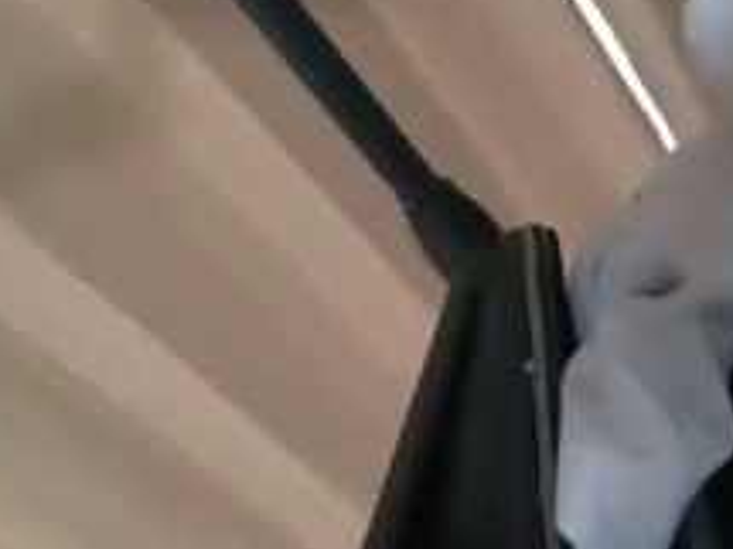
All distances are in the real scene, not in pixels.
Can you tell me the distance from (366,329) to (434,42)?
9.40 inches

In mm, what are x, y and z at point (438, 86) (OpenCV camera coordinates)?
(46, -115, 685)

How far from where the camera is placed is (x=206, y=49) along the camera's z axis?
25.51 inches

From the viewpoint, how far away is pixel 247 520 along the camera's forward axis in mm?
966

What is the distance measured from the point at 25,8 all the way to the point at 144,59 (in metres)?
0.066

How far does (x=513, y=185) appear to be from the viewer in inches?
29.00

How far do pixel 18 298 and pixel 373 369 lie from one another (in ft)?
0.831

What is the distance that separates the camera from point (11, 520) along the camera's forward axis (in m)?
0.915

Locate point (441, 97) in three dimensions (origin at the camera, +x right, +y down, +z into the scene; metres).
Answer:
(0.048, -0.109, 0.690)

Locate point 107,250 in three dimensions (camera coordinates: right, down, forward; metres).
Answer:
(-0.165, -0.015, 0.747)

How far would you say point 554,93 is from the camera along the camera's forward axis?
0.670m

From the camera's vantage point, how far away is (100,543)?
0.957 m

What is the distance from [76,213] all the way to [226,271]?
0.106 m

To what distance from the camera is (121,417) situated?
2.810ft

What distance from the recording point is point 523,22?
634 mm

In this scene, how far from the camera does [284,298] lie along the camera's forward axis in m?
0.794

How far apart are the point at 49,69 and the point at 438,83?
0.222 metres
